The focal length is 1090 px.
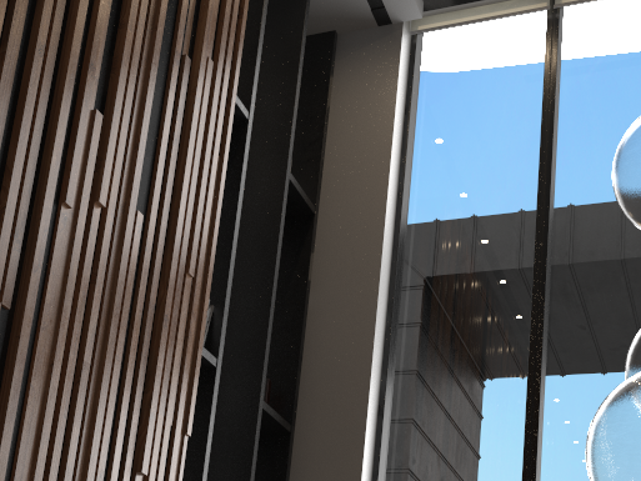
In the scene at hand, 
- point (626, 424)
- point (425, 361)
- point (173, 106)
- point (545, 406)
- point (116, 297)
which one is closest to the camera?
point (626, 424)

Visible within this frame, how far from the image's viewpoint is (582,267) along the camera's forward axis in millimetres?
6202

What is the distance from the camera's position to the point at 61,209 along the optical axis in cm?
389

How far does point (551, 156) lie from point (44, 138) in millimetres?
3438

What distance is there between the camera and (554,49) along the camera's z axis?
683 centimetres

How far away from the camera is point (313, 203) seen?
21.9ft

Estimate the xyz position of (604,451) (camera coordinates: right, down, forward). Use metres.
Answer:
(0.38, 0.27, 1.44)

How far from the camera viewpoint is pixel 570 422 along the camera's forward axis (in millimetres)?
5791

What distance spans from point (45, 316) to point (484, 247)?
3348mm

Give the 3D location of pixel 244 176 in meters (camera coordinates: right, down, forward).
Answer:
(-0.39, -0.31, 5.74)

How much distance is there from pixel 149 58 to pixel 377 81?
2.58 meters

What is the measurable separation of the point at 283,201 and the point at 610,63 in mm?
2087

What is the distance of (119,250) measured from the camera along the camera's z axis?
4.21 m

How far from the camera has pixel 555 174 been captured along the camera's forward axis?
6.55 metres

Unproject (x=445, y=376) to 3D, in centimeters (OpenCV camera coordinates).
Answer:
(70, 75, 618)

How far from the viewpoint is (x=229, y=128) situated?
5.22 meters

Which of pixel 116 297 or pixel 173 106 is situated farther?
pixel 173 106

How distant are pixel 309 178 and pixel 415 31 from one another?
1.16m

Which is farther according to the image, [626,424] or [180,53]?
[180,53]

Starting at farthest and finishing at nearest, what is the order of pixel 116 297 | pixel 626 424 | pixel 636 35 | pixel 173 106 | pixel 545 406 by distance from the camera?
pixel 636 35
pixel 545 406
pixel 173 106
pixel 116 297
pixel 626 424

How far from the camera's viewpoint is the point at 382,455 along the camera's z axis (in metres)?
6.01

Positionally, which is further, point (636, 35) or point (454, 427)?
point (636, 35)

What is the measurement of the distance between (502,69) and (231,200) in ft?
7.17
